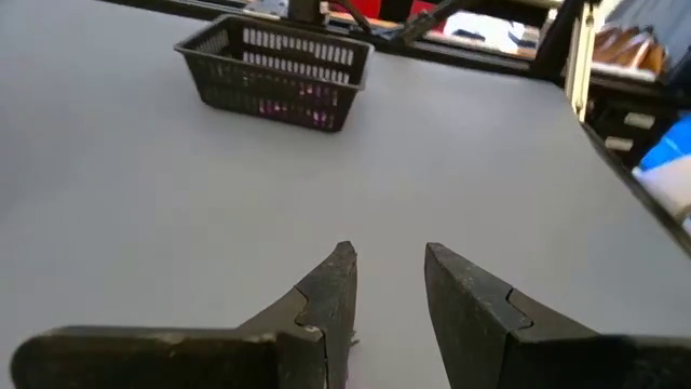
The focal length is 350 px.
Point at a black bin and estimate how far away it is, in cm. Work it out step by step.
Pixel: (276, 71)
Edges: (176, 50), (360, 90)
Size in pixels = sqrt((360 - 176)^2 + (90 - 50)^2) = 188 px
Physical size ≈ 14.6 cm
Depth = focal length * physical size / size in pixels = 350 * 14.6 / 188 = 27.2 cm
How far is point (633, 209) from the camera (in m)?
0.31
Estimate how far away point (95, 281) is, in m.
0.17
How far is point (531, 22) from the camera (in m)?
0.78
